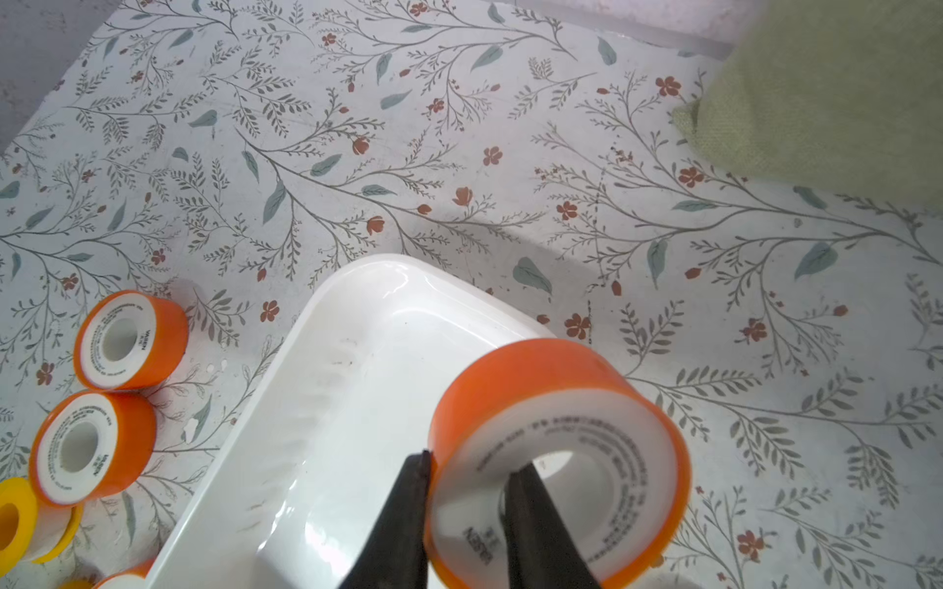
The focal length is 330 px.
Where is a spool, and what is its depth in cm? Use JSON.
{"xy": [541, 403], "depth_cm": 7.8}
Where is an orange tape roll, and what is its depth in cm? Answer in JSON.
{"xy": [93, 446], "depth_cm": 23.9}
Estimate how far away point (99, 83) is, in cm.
37.0
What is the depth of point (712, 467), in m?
0.196
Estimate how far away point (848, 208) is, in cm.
22.1
